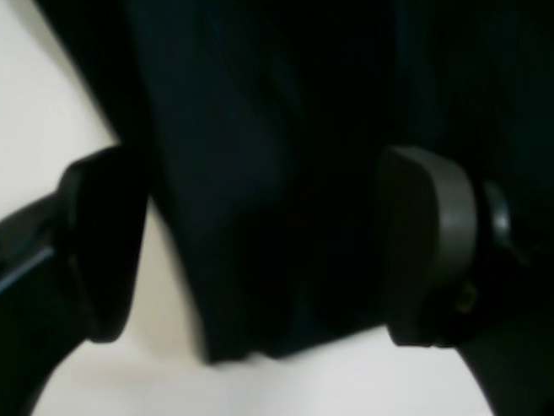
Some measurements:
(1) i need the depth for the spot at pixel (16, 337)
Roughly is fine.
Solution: Roughly 72 mm
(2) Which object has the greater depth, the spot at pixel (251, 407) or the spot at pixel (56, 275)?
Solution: The spot at pixel (251, 407)
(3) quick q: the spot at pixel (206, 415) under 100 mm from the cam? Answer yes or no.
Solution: No
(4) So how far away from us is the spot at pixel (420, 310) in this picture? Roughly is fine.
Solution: Roughly 85 mm
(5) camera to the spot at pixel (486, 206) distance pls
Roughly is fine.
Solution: Roughly 79 mm
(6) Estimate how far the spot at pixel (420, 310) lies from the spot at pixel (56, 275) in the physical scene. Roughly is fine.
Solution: Roughly 66 mm
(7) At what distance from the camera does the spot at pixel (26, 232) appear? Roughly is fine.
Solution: Roughly 79 mm
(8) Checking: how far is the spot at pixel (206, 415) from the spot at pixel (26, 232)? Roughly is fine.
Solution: Roughly 151 mm
